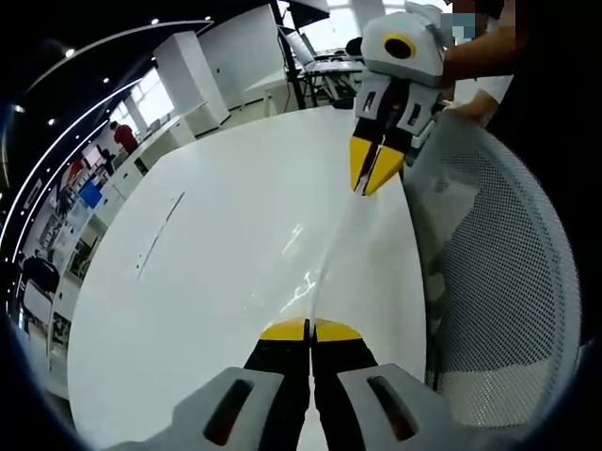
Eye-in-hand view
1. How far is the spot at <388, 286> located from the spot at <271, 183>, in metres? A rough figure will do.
About 0.32 metres.
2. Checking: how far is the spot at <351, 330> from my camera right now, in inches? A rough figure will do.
About 3 inches.
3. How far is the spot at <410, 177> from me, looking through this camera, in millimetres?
About 317 millimetres.
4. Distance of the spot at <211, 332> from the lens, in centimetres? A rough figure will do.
About 24 centimetres.
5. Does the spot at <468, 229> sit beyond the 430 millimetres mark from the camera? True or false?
False.
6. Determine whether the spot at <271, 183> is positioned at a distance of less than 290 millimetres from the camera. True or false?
False.
